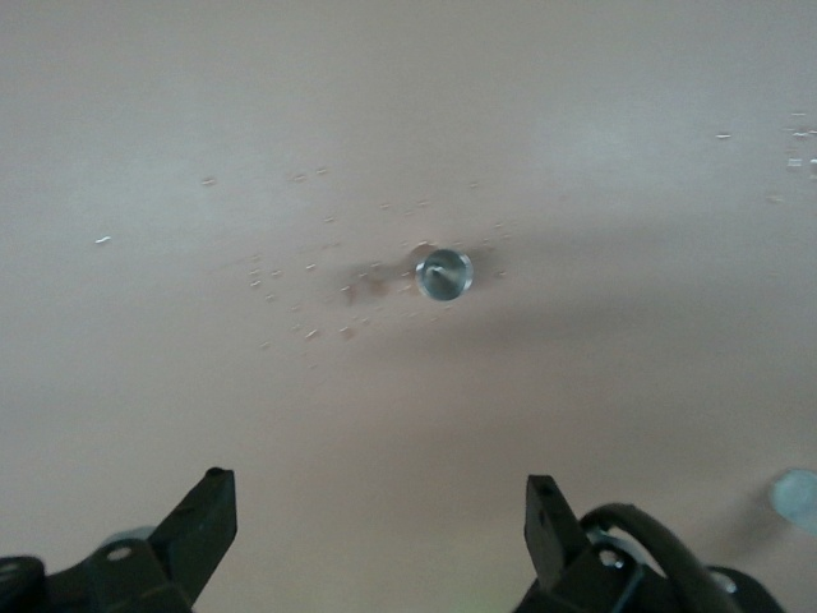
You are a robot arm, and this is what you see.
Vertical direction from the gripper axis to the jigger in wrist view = Up.
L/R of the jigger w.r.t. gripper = Right.
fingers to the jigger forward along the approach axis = 12 inches.
